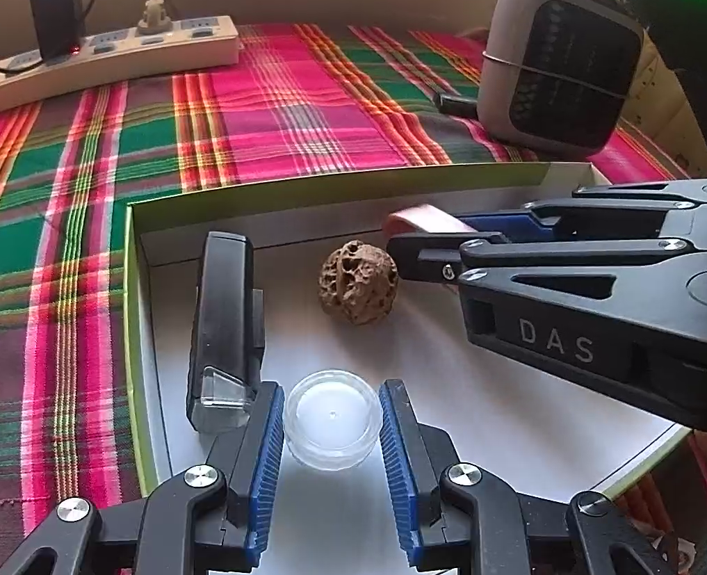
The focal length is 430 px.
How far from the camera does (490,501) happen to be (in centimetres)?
6.9

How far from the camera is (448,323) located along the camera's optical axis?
170 mm

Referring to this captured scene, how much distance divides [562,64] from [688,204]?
0.563 ft

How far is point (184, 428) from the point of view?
0.125 m

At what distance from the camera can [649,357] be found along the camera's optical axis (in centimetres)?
6.2

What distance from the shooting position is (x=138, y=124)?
23.5 cm

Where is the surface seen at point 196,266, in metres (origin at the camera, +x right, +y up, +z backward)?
(-0.064, 0.009, -0.168)

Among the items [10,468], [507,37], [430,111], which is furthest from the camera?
[430,111]

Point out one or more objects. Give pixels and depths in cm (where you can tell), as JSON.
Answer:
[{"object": "small clear round container", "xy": [333, 427]}, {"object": "black stapler", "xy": [222, 312], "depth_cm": 12.5}]

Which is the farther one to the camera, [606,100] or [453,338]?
[606,100]

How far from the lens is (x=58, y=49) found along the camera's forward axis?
24.7 centimetres

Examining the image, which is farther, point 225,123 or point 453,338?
point 225,123

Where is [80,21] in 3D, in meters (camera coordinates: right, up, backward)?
(-0.225, 0.225, -0.254)

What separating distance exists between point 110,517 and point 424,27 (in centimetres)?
58.1

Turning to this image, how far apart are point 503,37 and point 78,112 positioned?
29.5cm

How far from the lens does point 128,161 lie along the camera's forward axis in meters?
0.209

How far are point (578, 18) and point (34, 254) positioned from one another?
33.3 centimetres

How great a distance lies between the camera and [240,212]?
0.527ft
